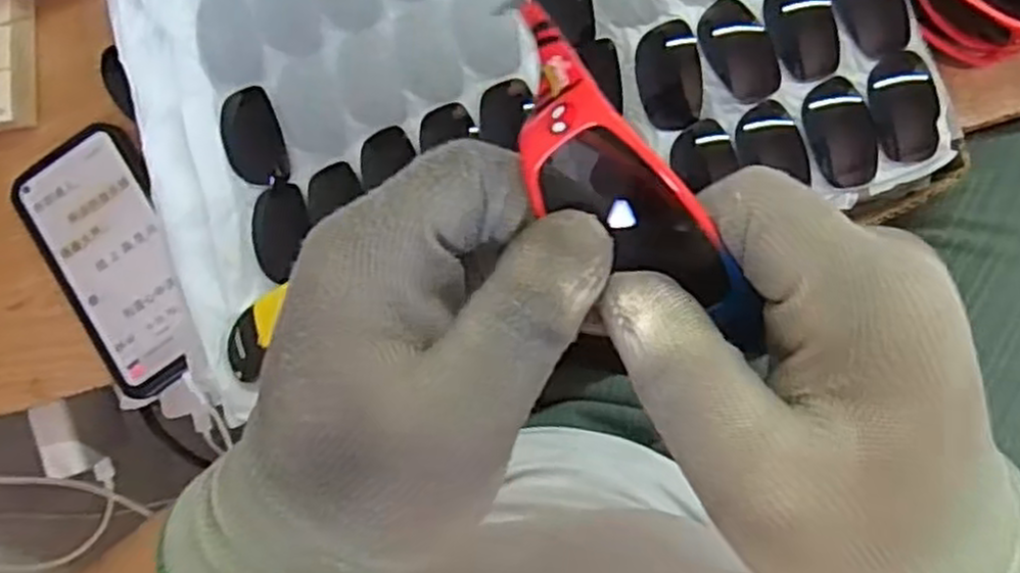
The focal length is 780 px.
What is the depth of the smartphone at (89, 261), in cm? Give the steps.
Edge pixels: (57, 148), (186, 370)
True size across the line of sight ≈ 16.0 cm
Size in the image = √((186 - 57)² + (370 - 148)²) = 257 px
Distance from the camera = focal length · true size / size in the image = 780 · 16.0 / 257 = 48.6 cm
